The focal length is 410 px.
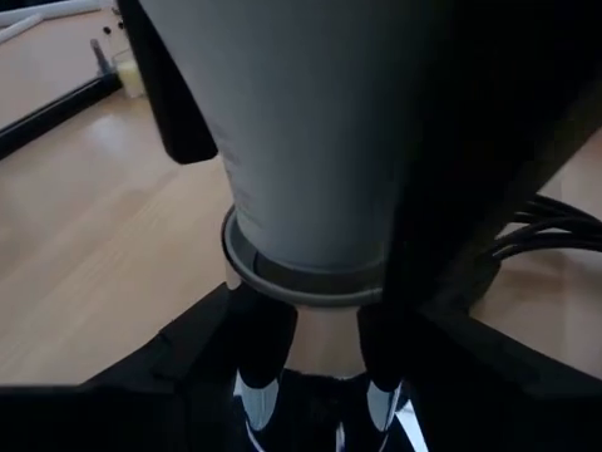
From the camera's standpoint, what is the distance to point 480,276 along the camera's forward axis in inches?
7.72

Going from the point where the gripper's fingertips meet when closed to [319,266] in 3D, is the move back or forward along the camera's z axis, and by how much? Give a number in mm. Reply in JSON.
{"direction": "back", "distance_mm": 36}

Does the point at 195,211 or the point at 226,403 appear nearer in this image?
the point at 226,403

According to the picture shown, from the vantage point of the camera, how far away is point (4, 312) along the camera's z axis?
229 mm

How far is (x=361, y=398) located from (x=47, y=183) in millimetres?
359

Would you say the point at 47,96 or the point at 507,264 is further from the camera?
the point at 47,96

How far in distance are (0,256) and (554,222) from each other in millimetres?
344

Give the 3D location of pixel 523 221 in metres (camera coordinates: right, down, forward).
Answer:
(0.118, -0.002, 0.223)

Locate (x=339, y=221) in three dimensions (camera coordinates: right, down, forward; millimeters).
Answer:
(6, -1, 65)

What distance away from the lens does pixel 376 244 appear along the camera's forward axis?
2.81 inches

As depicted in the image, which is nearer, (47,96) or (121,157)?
(121,157)

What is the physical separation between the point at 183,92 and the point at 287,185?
0.095 feet

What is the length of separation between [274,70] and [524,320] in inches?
7.38

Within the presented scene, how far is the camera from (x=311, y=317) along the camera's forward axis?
0.08m

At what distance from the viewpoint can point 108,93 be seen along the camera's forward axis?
1.679 feet

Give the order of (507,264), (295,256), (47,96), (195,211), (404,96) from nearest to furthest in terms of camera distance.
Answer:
(404,96)
(295,256)
(507,264)
(195,211)
(47,96)

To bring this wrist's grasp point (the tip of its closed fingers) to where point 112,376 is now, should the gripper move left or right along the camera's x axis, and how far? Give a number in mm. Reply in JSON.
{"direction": "left", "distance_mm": 31}

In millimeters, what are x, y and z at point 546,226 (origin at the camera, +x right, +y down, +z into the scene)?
(120, 0, 206)

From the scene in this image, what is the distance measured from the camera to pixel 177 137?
0.08 meters

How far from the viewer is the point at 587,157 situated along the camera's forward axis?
0.29 meters

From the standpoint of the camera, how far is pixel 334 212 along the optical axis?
64mm

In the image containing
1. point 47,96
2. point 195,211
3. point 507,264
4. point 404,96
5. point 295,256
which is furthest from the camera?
point 47,96

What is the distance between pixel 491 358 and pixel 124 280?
221 mm

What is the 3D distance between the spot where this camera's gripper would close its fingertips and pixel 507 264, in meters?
0.15

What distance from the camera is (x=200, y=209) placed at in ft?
0.95

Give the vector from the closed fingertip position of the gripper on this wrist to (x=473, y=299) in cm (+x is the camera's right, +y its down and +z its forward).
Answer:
(7.7, 1.4, 8.5)

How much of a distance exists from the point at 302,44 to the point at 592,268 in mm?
223
